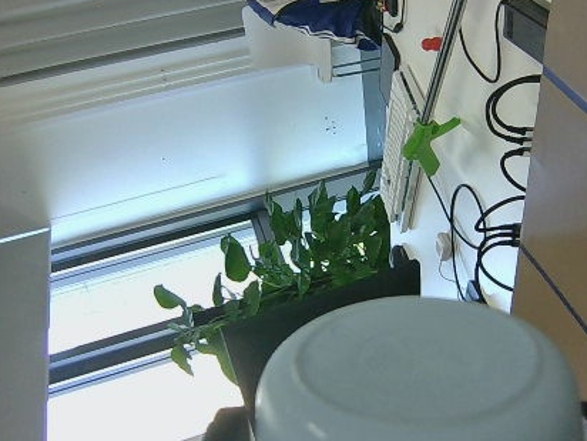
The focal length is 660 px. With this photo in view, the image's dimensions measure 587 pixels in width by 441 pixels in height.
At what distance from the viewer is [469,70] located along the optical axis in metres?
0.958

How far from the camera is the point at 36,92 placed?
346.7cm

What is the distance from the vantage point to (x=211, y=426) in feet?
0.483

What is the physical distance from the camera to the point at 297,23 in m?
1.627

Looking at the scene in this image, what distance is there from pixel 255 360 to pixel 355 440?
3.019 feet

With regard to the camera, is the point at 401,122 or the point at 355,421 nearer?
the point at 355,421

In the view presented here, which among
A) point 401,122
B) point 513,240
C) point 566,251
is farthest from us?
point 401,122

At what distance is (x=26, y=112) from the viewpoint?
352.0 centimetres

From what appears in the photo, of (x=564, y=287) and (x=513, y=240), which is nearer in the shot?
(x=564, y=287)

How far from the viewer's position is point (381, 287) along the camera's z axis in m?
1.010

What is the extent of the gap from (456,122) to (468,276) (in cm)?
30.7

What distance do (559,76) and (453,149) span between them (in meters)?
0.516

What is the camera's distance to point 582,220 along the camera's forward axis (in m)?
0.627

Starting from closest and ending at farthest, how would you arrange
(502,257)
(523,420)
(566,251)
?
(523,420)
(566,251)
(502,257)

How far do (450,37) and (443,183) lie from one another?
1.369 feet

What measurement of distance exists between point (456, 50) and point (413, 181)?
40.6 cm

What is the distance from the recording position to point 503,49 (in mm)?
828

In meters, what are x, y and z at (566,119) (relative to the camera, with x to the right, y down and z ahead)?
(0.259, -0.096, 0.602)

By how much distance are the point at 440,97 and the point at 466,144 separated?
0.113 metres

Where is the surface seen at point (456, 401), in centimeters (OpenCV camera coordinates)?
(2.9, 3.3, 11.8)

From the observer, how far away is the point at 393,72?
1.289 m

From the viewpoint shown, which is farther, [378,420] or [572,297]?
[572,297]

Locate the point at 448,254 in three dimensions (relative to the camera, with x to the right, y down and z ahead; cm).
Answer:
(30.1, 6.7, 126.8)
